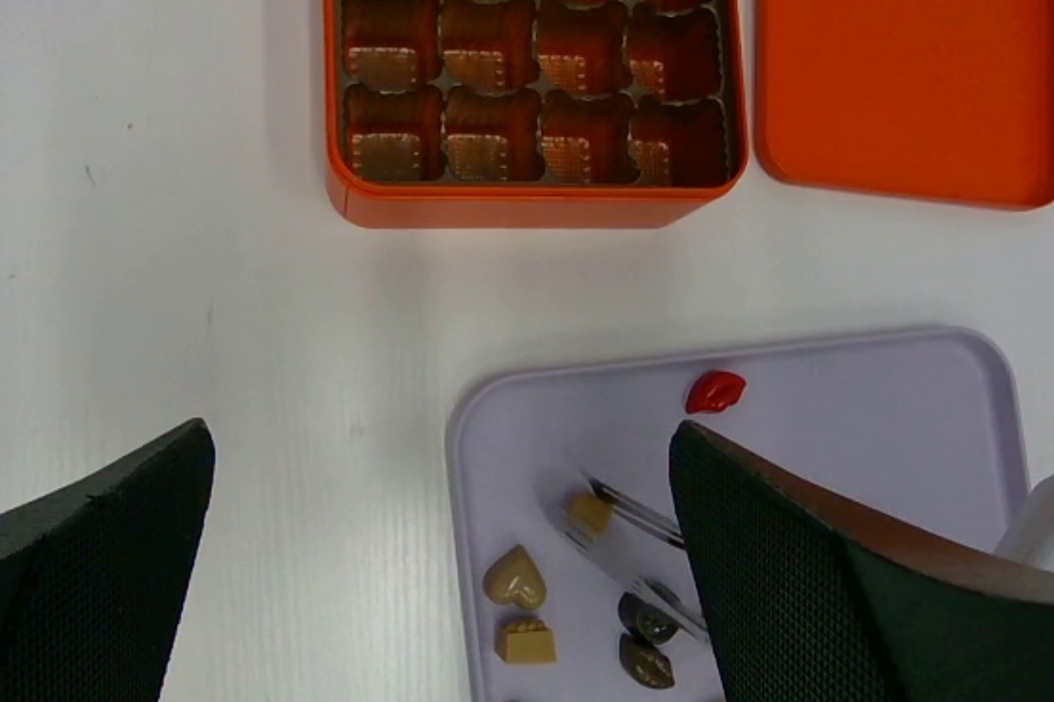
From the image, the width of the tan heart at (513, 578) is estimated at 2.4 cm.
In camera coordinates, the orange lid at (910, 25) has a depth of 41.4 cm.
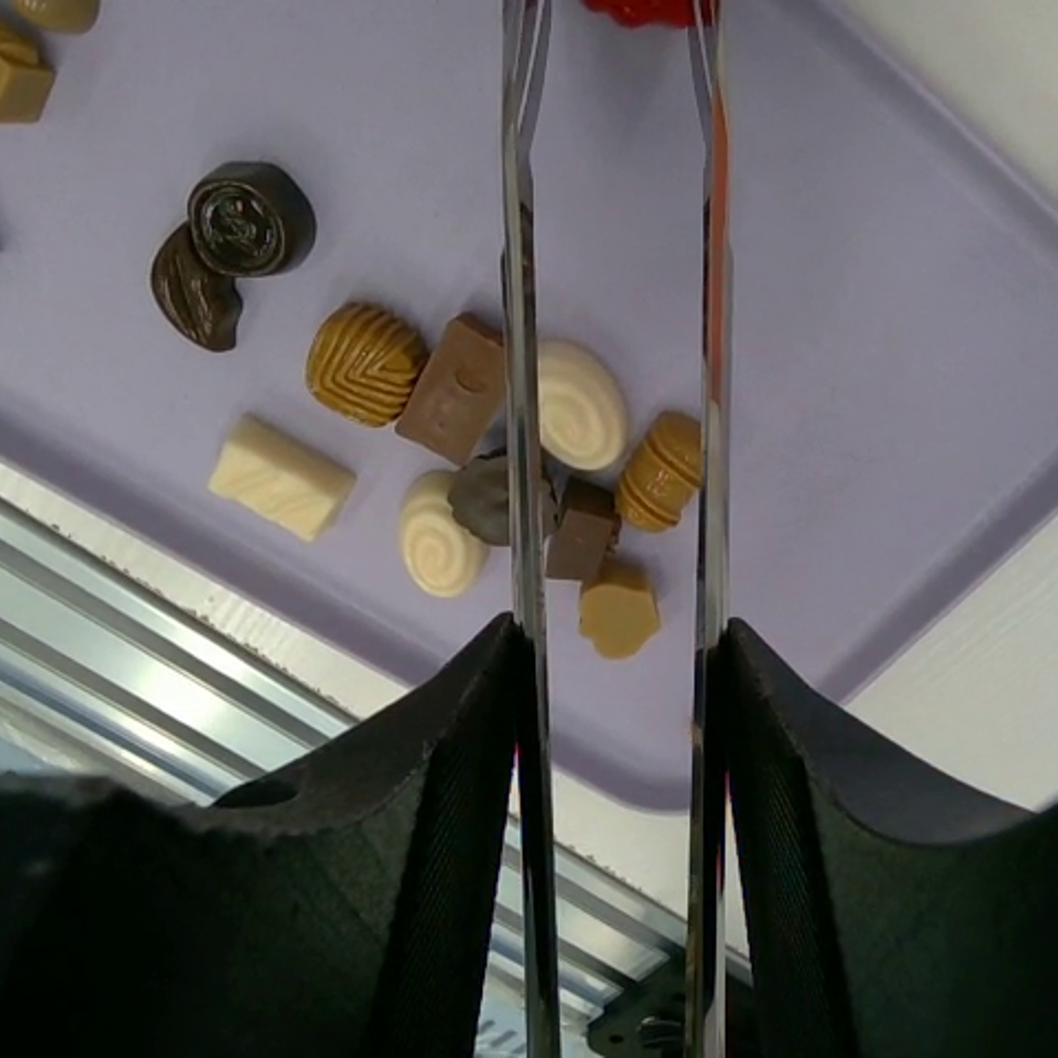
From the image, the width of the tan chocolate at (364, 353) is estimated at 2.7 cm.
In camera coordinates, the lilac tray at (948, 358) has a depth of 23.2 cm.
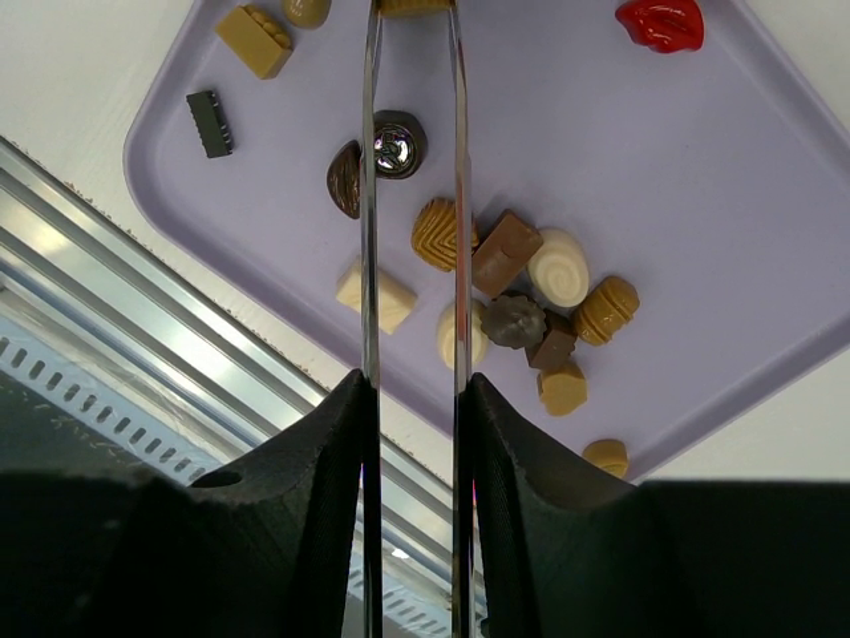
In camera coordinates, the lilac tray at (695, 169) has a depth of 21.8 cm.
